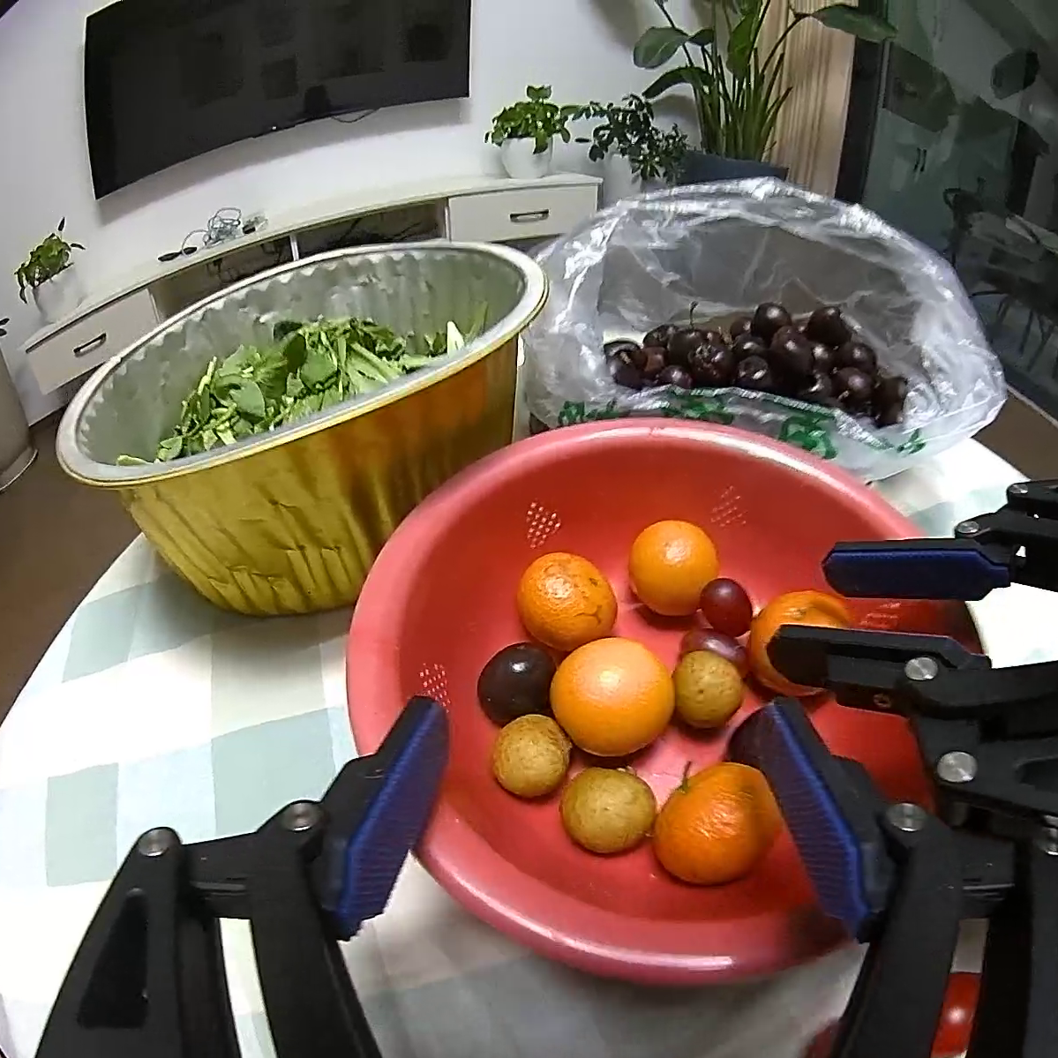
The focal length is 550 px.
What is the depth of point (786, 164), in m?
1.766
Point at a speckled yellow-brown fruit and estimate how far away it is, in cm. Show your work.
Location: (528, 754)
Opposite edges: (494, 743), (567, 767)
Apparent size = √((567 - 494)² + (767 - 743)²) = 77 px
Physical size ≈ 2.3 cm
Depth = focal length × physical size / apparent size = 550 × 2.3 / 77 = 16.4 cm
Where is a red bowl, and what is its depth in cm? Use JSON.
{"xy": [434, 611], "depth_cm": 16.4}
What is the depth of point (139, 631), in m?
0.192
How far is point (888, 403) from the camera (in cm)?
27.5
